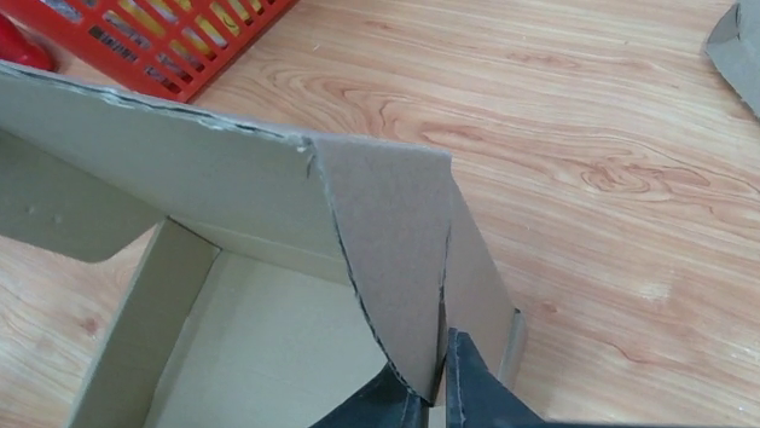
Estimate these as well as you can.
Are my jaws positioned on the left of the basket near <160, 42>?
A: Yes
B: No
B
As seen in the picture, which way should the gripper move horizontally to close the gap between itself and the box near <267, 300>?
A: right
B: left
B
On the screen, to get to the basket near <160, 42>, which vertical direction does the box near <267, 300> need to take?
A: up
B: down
A
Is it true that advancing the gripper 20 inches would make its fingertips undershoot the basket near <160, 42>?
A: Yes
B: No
B
